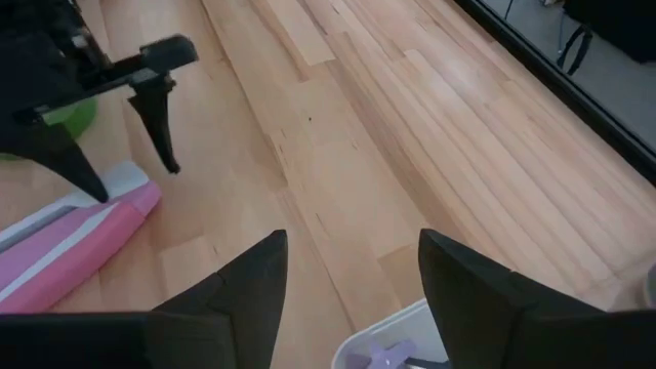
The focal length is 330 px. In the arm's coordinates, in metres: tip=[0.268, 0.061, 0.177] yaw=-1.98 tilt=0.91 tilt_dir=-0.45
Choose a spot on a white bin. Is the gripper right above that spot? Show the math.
White bin: pixel (408, 324)
Where the gripper would land: (327, 331)
Offset right in the image ≈ 0.053 m
Offset up in the image ≈ -0.003 m
Image right, in the arm's axes = (cos(yaw), sin(yaw)) = (cos(-1.98), sin(-1.98)) = (-0.398, -0.917)
Image up, in the arm's axes = (-sin(yaw), cos(yaw)) = (0.917, -0.398)
Move = offset right × image right + offset up × image up = 0.053 × (-0.398, -0.917) + (-0.003) × (0.917, -0.398) = (-0.024, -0.047) m
New position = tip + move = (0.268, 0.061) + (-0.024, -0.047) = (0.244, 0.014) m
Length of the move = √((-0.024)² + (-0.047)²) = 0.053 m
Lined up (within 0.02 m)? 0.053 ≥ 0.02, so no
